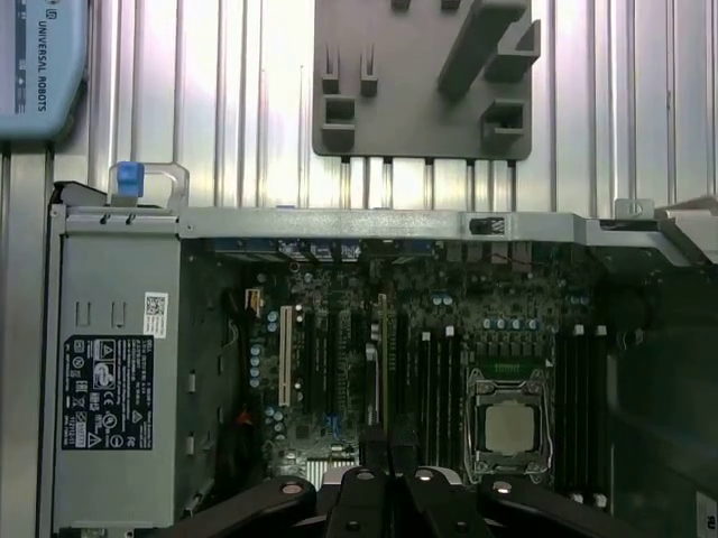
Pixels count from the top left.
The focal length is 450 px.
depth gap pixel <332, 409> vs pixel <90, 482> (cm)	14.4
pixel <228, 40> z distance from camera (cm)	42.2
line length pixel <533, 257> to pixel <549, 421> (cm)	14.9
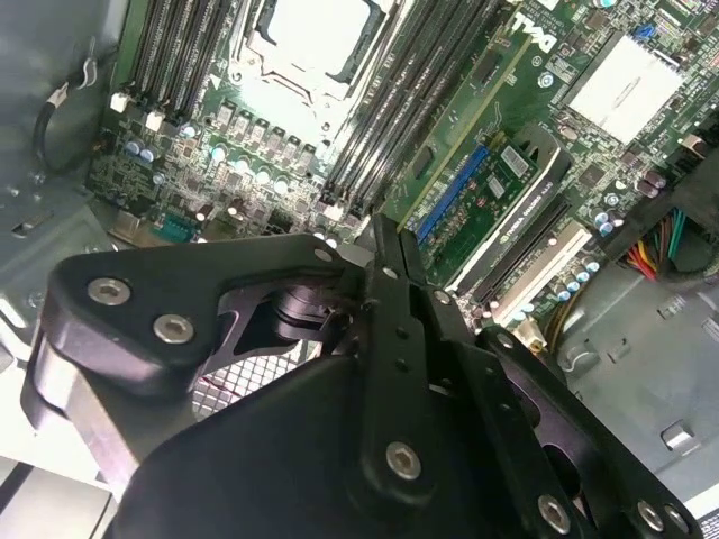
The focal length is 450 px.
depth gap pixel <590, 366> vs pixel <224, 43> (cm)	4.0
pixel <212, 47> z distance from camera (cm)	23.8
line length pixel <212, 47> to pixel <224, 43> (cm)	0.7
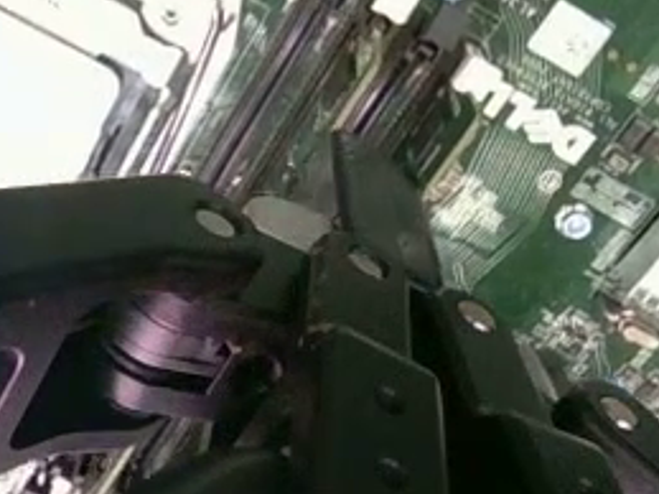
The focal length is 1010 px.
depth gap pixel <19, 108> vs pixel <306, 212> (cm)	5.8
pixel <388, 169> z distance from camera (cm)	16.6
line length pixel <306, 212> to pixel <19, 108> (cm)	8.7
